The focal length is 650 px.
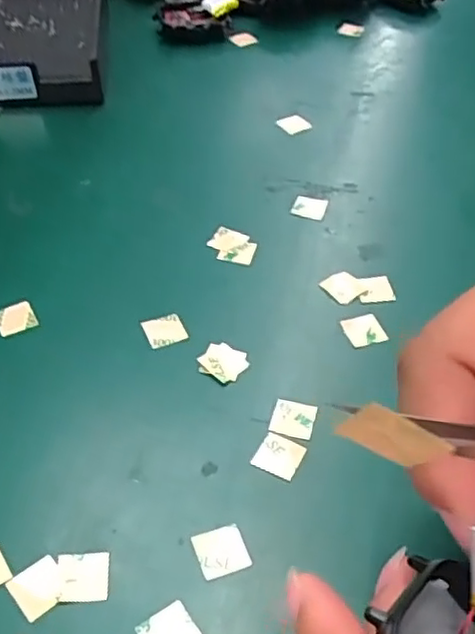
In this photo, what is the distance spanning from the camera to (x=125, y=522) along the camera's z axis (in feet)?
0.673

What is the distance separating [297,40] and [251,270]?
0.228 meters

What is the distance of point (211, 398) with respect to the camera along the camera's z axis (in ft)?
0.793

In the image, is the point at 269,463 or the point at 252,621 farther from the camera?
the point at 269,463

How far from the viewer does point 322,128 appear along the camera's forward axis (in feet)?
1.235

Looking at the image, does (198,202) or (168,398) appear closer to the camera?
(168,398)

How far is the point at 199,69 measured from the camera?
42.5cm

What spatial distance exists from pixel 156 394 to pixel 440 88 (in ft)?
0.928

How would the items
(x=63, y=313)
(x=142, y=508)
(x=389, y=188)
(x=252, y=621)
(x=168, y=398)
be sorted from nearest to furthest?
1. (x=252, y=621)
2. (x=142, y=508)
3. (x=168, y=398)
4. (x=63, y=313)
5. (x=389, y=188)

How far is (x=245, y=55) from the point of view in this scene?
43.9 cm

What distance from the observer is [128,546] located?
7.87 inches

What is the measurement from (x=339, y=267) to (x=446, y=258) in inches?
2.03

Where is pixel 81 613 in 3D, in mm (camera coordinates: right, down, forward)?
(-46, 88, 185)

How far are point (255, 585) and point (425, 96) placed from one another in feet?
1.038

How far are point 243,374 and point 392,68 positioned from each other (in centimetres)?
27.3

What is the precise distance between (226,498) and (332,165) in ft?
0.667

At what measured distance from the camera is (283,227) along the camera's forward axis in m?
0.314

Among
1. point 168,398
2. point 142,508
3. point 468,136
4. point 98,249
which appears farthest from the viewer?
point 468,136

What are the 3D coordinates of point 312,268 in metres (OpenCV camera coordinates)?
(0.034, -0.021, 0.295)

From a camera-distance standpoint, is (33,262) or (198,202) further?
(198,202)

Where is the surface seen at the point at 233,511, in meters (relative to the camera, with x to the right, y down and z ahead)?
(-0.001, 0.064, 0.208)

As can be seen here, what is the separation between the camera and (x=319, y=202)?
0.326 m

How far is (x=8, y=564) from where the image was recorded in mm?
195
